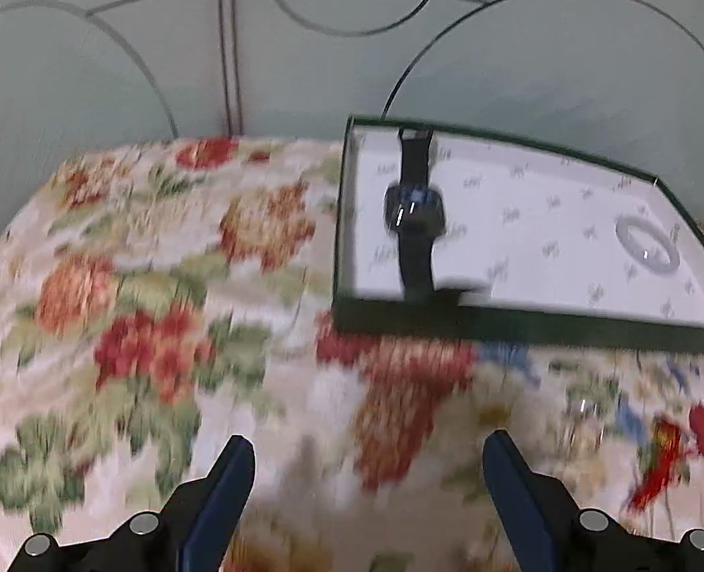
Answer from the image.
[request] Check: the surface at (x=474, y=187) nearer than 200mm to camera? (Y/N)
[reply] N
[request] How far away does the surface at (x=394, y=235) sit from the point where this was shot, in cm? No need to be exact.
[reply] roughly 27cm
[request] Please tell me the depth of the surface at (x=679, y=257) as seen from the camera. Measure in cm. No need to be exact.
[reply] roughly 29cm
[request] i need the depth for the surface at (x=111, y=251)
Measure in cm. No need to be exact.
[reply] roughly 25cm
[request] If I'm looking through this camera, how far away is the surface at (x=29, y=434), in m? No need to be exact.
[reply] roughly 0.16m
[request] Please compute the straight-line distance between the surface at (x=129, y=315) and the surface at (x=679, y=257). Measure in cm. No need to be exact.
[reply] roughly 45cm
